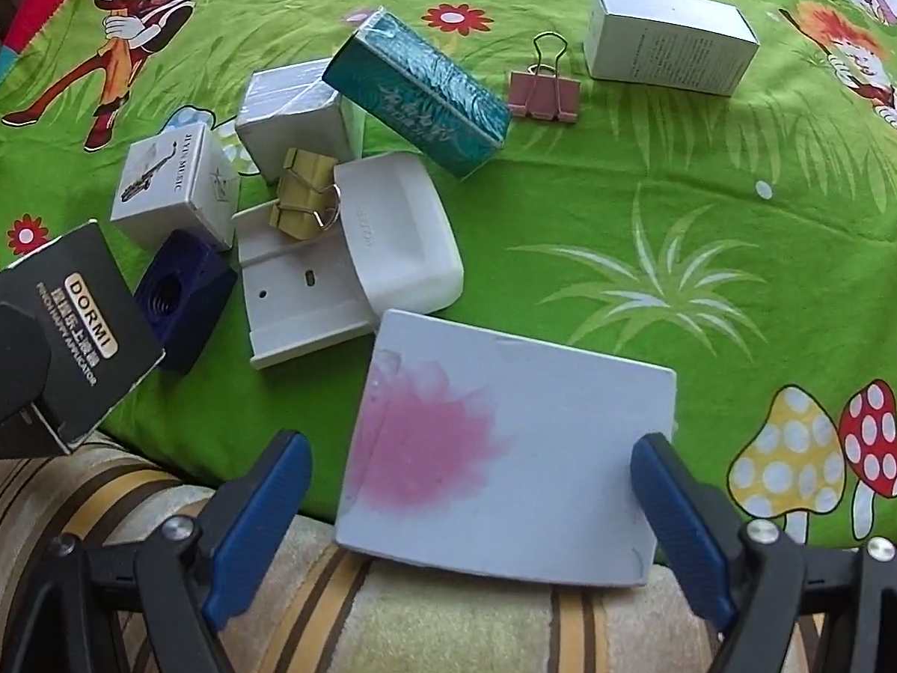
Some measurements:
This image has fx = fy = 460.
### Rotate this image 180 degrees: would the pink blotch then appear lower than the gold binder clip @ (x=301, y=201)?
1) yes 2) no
2

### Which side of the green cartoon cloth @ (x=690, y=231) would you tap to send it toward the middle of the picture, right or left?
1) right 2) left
1

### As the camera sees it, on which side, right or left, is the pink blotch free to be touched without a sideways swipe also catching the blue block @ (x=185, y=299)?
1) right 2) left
1

